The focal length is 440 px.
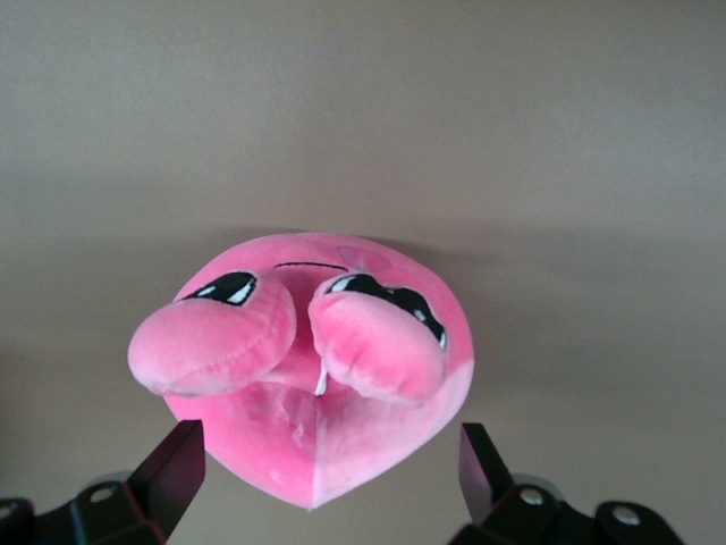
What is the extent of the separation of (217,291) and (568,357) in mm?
279

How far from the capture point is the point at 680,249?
1.016ft

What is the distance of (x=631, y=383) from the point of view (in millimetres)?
336

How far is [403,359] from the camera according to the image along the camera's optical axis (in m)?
0.140

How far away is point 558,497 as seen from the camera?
0.344 ft

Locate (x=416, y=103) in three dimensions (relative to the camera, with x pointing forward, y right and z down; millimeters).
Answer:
(289, 34, -112)

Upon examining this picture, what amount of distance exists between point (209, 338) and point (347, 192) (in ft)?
0.616

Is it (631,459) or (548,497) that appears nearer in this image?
(548,497)

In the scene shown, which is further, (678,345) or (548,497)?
(678,345)

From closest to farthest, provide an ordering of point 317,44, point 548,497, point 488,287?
point 548,497, point 317,44, point 488,287

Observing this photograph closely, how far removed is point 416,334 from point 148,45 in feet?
0.885

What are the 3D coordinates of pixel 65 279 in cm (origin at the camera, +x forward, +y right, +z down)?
(32.4, -22.4, 0.4)

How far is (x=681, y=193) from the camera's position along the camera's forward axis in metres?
0.300

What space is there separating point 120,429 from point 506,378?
12.29 inches

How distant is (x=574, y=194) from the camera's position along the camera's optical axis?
30.2 centimetres

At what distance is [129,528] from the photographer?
0.090 meters

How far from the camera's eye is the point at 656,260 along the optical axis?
1.024 feet

